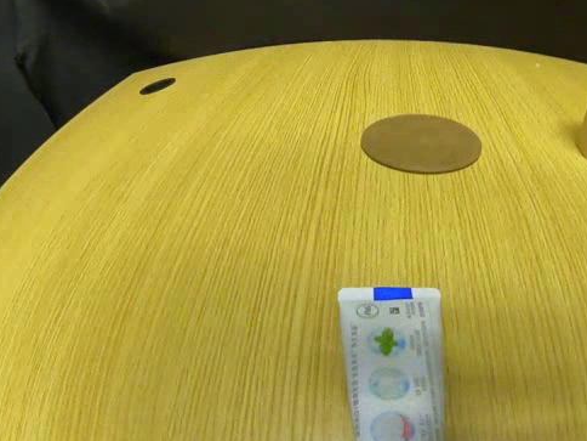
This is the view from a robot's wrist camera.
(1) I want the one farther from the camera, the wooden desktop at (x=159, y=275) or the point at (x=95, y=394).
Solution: wooden desktop at (x=159, y=275)
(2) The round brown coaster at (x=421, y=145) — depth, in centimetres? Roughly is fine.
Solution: 28
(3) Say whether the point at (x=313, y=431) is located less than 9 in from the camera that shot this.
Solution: Yes.
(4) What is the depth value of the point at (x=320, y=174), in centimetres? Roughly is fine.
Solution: 26
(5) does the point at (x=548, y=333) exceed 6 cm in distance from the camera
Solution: Yes.
